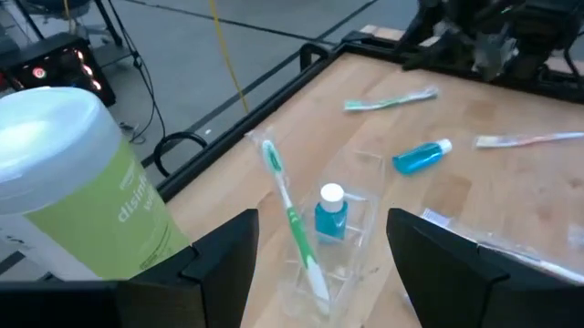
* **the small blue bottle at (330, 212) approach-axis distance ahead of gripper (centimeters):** 18.6
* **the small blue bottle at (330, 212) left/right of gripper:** right
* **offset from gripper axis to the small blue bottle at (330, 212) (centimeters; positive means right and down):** 2.8, 10.0
